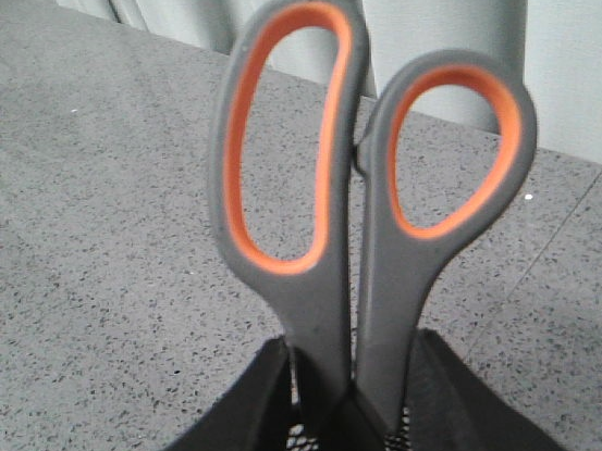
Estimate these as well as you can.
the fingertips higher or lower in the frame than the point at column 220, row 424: higher
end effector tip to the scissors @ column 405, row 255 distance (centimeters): 2.9
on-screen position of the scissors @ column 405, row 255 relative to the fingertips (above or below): above
